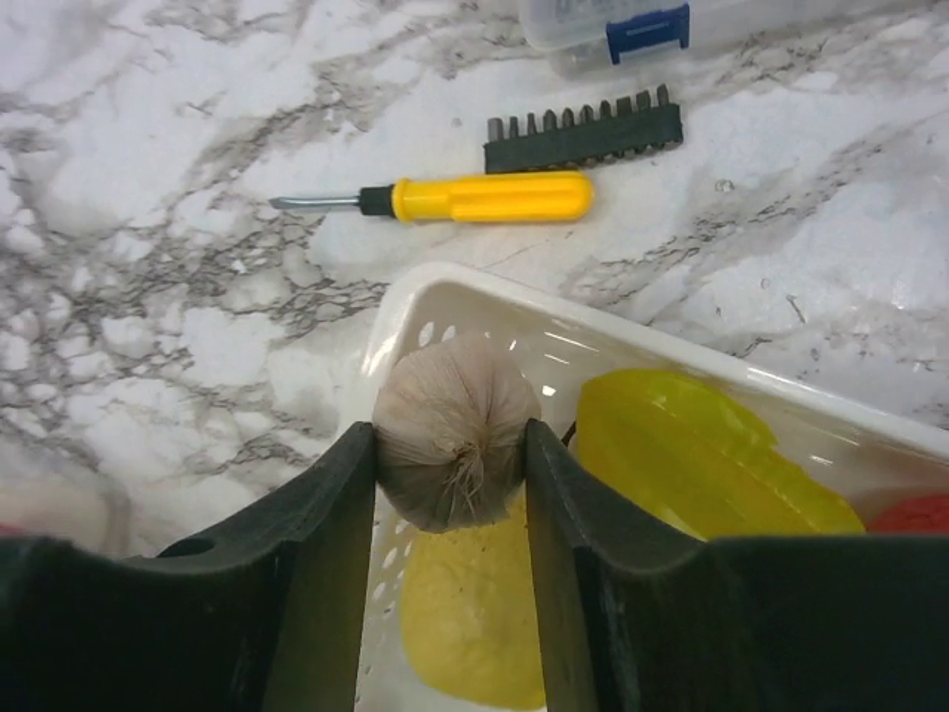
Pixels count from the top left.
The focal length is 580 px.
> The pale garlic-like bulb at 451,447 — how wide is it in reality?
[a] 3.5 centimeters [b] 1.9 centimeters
a
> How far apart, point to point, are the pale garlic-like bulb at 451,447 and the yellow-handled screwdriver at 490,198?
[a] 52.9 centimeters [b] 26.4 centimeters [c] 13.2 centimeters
c
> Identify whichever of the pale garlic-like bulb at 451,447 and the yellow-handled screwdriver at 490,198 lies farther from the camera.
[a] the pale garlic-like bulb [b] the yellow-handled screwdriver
b
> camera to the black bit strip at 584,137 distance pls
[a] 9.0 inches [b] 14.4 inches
a
